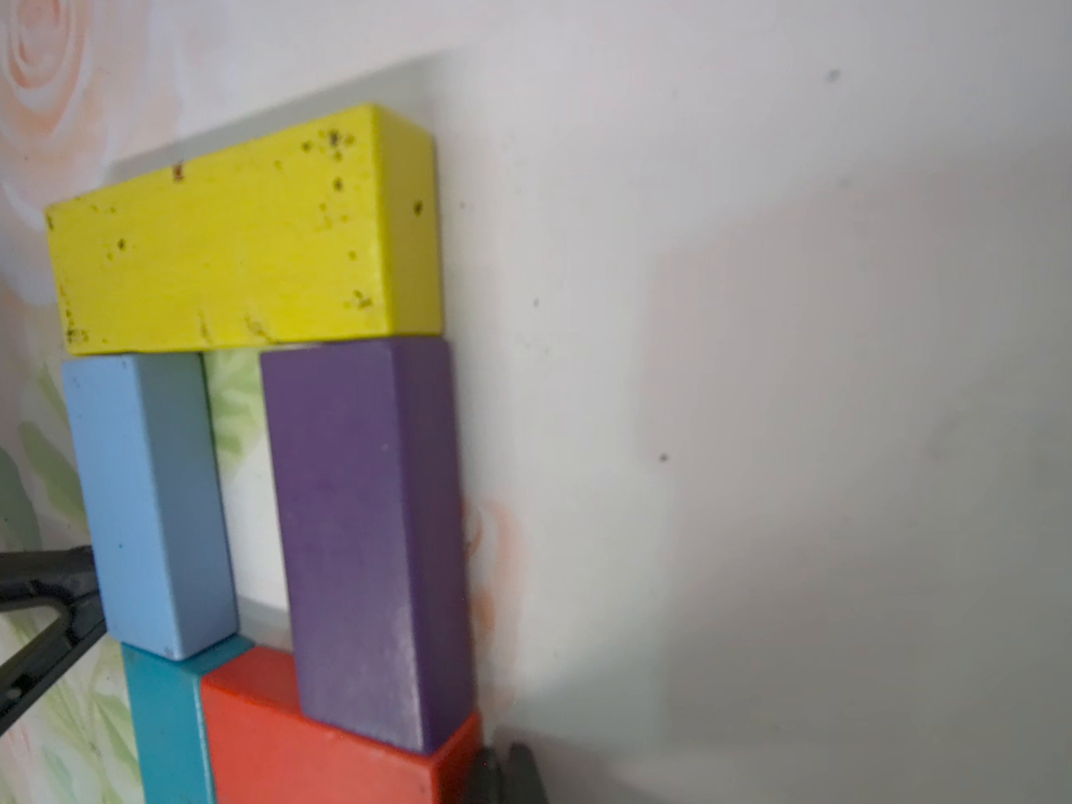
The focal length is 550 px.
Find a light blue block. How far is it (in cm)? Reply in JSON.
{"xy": [135, 397], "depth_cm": 11.2}
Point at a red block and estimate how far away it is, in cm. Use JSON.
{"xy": [343, 796], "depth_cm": 10.0}
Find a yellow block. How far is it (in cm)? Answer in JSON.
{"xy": [277, 240], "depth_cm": 8.6}
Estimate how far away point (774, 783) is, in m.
0.079
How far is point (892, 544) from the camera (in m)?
0.067
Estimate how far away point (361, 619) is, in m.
0.092
